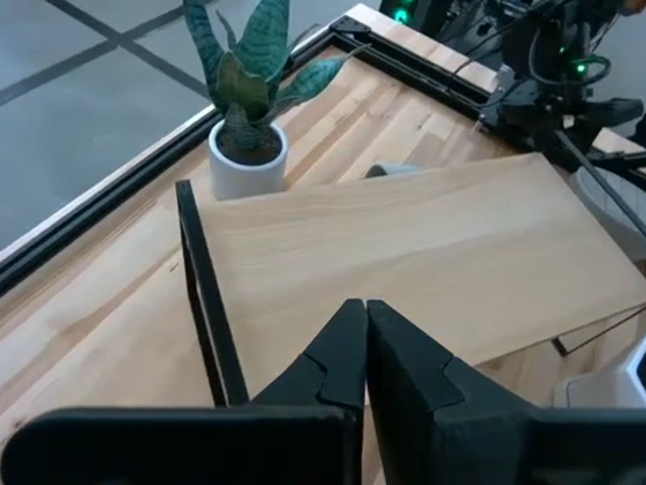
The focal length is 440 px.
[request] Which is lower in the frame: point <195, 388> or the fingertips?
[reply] point <195, 388>
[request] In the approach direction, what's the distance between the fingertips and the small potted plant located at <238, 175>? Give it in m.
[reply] 0.406
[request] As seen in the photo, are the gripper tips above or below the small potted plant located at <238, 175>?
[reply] below
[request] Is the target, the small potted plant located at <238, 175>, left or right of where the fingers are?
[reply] left
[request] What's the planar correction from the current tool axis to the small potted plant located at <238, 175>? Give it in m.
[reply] 0.120 left and 0.041 down
